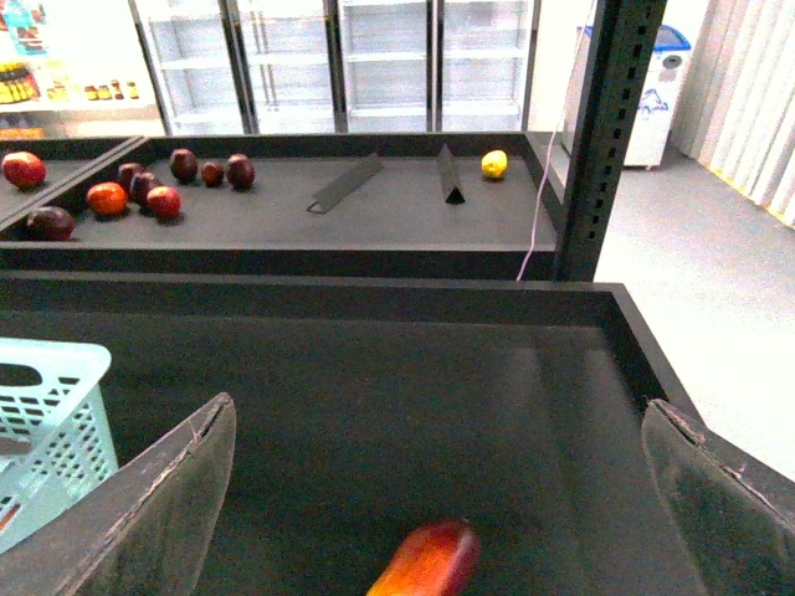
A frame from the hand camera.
Q1. In the wrist-mounted camera's picture, how far above or below the tool's aim does the mango-shaped fruit @ (429, 563) appear?
A. down 0.35 meters B. up 0.35 meters
A1. A. down 0.35 meters

Q2. what's the forward distance to the mango-shaped fruit @ (429, 563) from the fingertips along the gripper's axis
A. 0.19 meters B. 0.12 meters
A2. A. 0.19 meters

